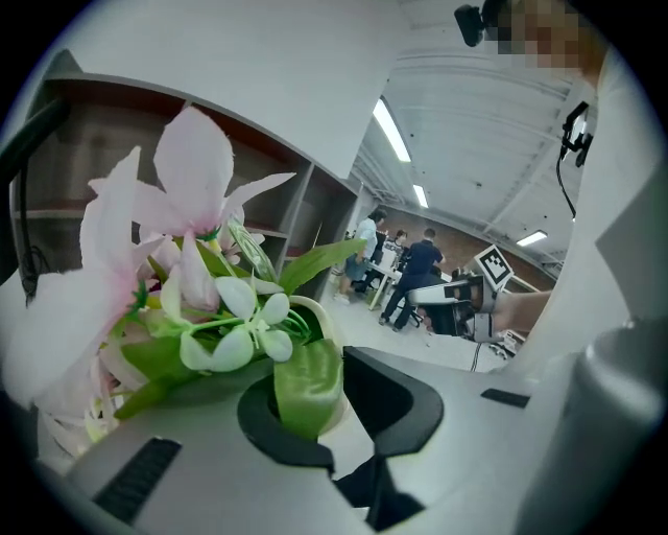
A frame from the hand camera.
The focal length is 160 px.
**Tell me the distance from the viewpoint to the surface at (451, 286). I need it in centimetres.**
20.9

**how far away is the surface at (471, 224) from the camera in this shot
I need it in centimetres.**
359.4

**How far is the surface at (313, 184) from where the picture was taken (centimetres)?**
55.7

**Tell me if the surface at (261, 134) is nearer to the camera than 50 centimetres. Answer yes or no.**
Yes.

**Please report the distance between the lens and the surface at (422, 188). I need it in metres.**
2.818

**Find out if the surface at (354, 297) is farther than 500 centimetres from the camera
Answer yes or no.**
No.

